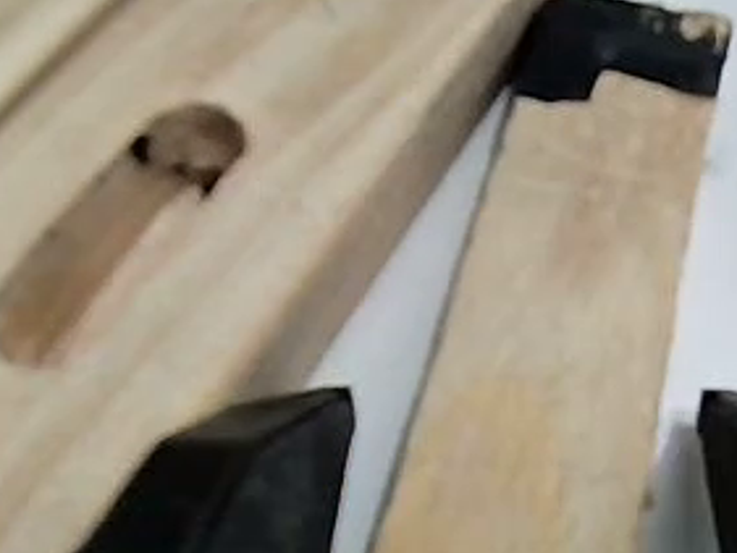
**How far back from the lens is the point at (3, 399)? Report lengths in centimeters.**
Around 9.7 centimeters.

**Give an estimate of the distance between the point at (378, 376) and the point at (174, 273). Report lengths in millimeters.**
Around 31 millimeters.

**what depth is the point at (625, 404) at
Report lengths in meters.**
Around 0.092 meters.

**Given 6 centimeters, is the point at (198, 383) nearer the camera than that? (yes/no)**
No.

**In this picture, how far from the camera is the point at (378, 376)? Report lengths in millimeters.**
Around 114 millimeters.

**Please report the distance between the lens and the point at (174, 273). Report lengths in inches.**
Around 4.0 inches.

